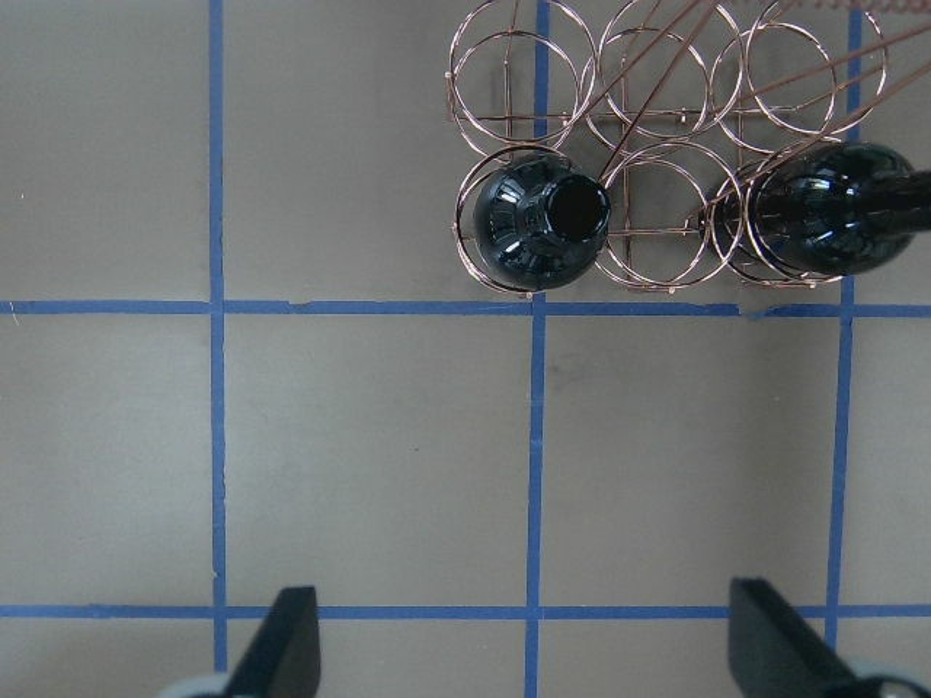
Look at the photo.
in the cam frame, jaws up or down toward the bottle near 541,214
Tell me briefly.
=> Head up to aim at the bottle near 541,214.
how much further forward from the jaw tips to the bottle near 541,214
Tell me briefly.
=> 11.4 centimetres ahead.
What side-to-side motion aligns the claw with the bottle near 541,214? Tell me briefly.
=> About 1.6 centimetres to the right, I think.
